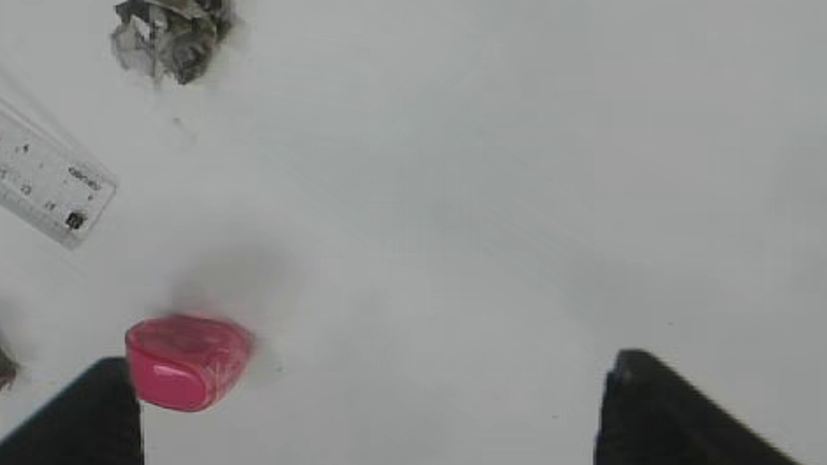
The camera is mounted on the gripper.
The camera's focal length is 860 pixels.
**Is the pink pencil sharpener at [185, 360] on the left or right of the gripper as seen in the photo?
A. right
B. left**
B

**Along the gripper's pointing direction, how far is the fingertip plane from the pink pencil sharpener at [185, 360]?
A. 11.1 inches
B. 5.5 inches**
B

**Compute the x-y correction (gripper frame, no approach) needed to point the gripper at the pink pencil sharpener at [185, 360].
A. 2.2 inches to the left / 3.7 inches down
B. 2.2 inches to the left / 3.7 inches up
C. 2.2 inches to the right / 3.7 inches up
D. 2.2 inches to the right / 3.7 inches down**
A

